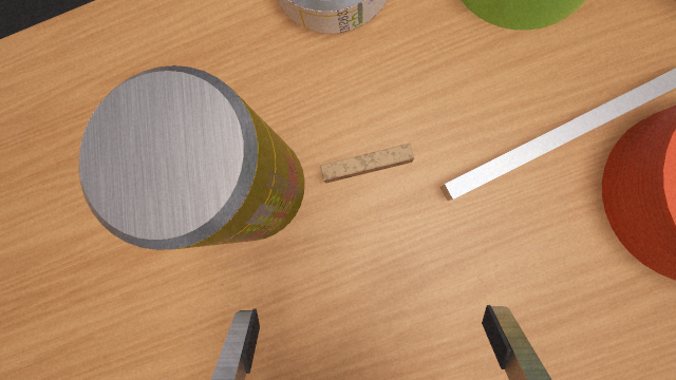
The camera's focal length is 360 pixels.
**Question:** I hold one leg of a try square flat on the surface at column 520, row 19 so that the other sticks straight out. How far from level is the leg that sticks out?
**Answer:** 0 deg

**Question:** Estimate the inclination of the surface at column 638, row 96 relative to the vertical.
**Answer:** 90 deg

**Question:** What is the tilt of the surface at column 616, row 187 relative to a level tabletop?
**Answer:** 90 deg

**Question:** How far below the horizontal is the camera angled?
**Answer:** 82 deg

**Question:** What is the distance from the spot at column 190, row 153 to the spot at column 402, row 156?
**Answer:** 0.13 metres

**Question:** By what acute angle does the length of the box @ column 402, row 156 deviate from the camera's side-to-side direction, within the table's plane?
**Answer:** 13 deg

